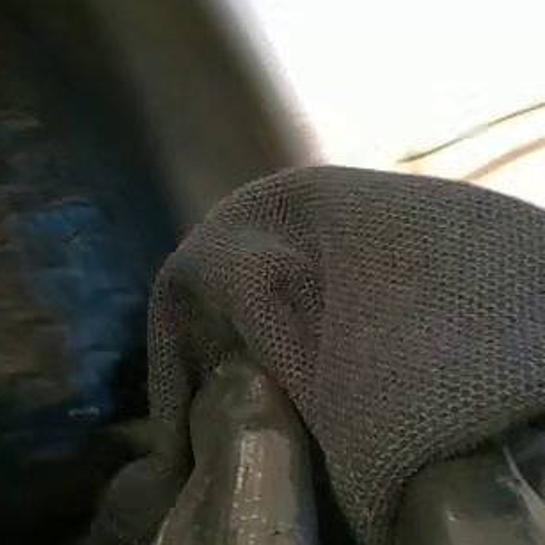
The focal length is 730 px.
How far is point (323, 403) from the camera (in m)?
0.077
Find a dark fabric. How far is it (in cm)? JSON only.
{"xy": [428, 315], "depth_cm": 7.1}
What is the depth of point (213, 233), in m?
0.103
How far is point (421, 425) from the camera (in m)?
0.066
